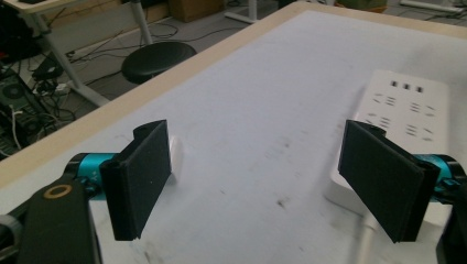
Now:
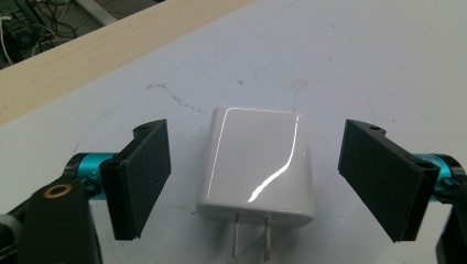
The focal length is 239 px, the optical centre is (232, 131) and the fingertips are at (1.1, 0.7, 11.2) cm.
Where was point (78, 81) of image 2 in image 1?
[79, 141]
